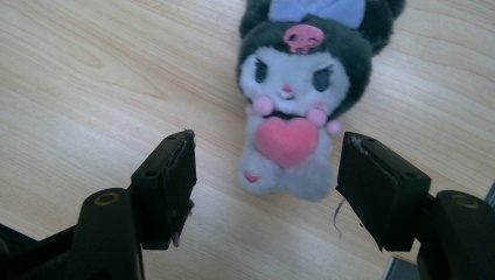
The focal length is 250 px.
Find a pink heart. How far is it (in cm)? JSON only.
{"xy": [286, 138], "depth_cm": 11.9}
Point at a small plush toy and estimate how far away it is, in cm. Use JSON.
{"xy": [313, 40], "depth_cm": 12.2}
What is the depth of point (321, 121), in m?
0.123
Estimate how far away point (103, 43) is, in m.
0.172
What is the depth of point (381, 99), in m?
0.168
